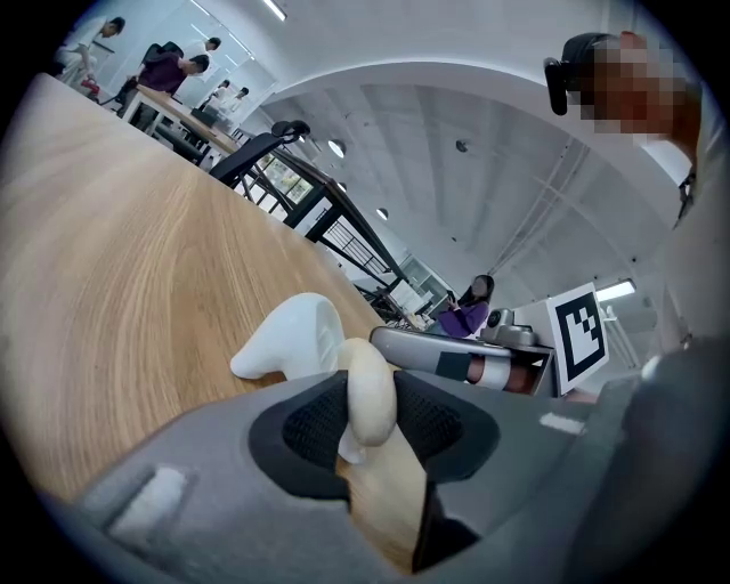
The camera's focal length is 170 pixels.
From the viewpoint of this photo, the white soap dish at 291,338 is 11.1cm away.
Seen from the camera, the spot at pixel 481,248 lies at a depth of 435.9cm.
Weighing the spot at pixel 522,273 against the spot at pixel 509,217 for camera distance, the nearer is the spot at pixel 509,217.
The Euclidean distance from the spot at pixel 221,366 to the spot at pixel 428,348 measures 15.2cm.
The nearer to the camera, of the spot at pixel 225,269 and the spot at pixel 221,366, is the spot at pixel 221,366.
The distance from the camera to the spot at pixel 394,357 is 11.8cm.
The spot at pixel 428,348 appears at a camera distance of 10.8cm.
